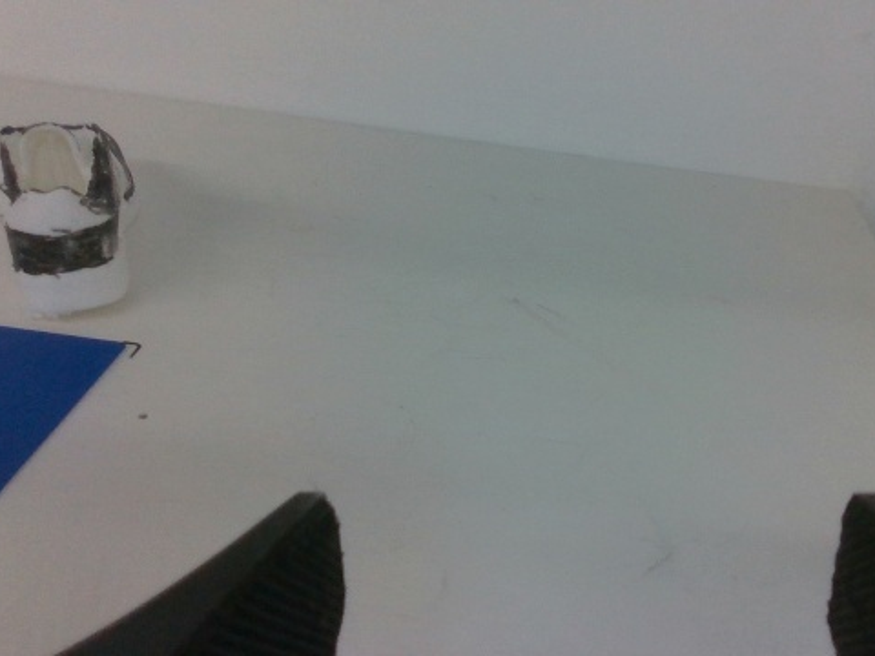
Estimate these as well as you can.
Query: In order to align with the shoe near (62,197), should the arm translate left or right?
Result: left
Query: Tell me how much farther the gripper must advance to line up with the shoe near (62,197). Roughly is fine. Write numbers in words.
Result: ten inches
